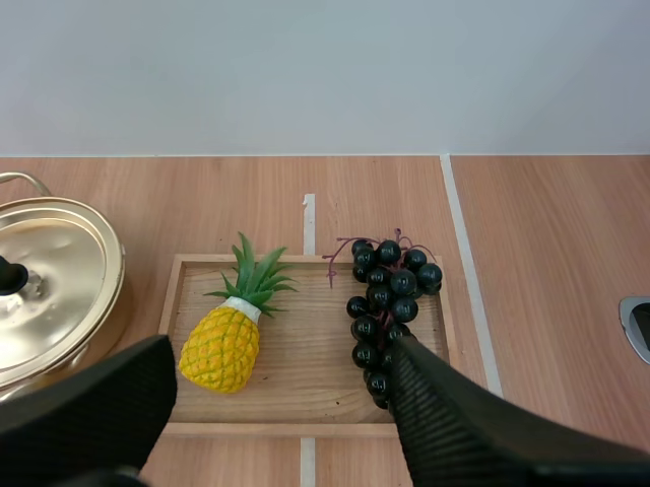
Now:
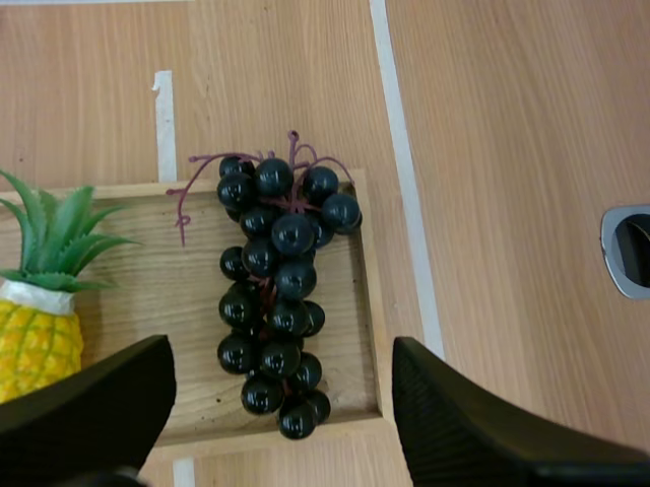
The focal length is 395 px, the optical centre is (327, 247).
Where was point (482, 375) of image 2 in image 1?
[534, 412]
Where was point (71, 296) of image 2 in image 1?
[259, 314]
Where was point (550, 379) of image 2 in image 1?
[591, 422]
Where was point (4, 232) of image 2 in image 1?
[211, 280]
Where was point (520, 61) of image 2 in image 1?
[544, 197]
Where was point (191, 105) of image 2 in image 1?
[326, 213]
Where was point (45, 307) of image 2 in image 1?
[249, 315]
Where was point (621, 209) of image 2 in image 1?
[633, 298]
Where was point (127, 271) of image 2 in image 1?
[281, 310]
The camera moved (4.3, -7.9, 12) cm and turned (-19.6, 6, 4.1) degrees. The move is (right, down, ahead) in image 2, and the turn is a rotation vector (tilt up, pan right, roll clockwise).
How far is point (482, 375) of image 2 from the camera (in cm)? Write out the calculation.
Same point in image 1: (534, 412)
Lens distortion: small
Without the rotation = (534, 412) rotated by (19.6, -6, -4.1) degrees = (477, 253)
Parallax in y = 253 - 375 = -122 px
Pixels from centre = 253 - 247 = 6 px
Depth = (focal length * move down - pixels from centre * move ahead) / parallax = (395 * (-7.9) - 6 * 12) / (-122) = (-3120.5 - 72) / (-122) = -3192.5 / (-122) = 26.2 cm
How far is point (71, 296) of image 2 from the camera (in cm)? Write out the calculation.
Same point in image 1: (259, 314)
Lens distortion: small
Without the rotation = (259, 314) rotated by (19.6, -6, -4.1) degrees = (215, 184)
Parallax in x = 215 - 71 = 144 px
Pixels from centre = 215 - 327 = -112 px
Depth = (focal length * move right - pixels from centre * move ahead) / parallax = (395 * 4.3 - (-112) * 12) / 144 = (1698.5 - (-1344)) / 144 = 3042.5 / 144 = 21.1 cm
